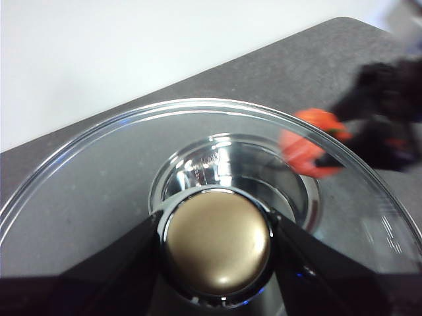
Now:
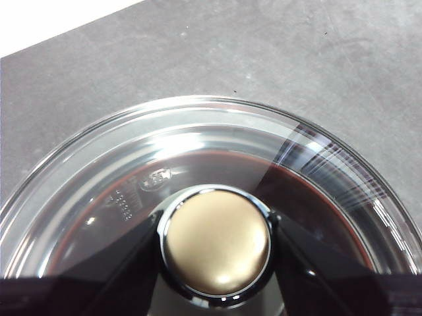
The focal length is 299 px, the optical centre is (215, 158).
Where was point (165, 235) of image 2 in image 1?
moved
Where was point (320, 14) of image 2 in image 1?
[329, 76]
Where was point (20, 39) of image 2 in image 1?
[136, 92]
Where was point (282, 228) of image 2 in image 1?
on the gripper
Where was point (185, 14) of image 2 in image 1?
[235, 77]
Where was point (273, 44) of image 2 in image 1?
[292, 95]
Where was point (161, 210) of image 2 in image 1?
moved
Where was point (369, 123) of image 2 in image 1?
hidden
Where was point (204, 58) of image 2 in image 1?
hidden
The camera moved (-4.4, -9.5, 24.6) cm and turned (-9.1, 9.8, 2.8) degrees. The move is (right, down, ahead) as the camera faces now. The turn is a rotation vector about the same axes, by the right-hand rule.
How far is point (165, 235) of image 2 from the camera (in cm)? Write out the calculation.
Same point in image 1: it moved, so can't triangulate
Estimated depth ≈ 10.8 cm
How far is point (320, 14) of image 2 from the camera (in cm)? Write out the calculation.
Same point in image 1: (329, 76)
Lens distortion: small
With the camera's turn undone = (329, 76) rotated by (9.1, -9.8, -2.8) degrees = (273, 23)
Parallax in x = 273 - 320 = -47 px
Pixels from centre = 273 - 215 = 58 px
Depth = (focal length * move right - pixels from centre * move ahead) / parallax = (299 * (-4.4) - 58 * 24.6) / (-47) = (-1315.6 - 1426.8) / (-47) = -2742.4 / (-47) = 58.3 cm
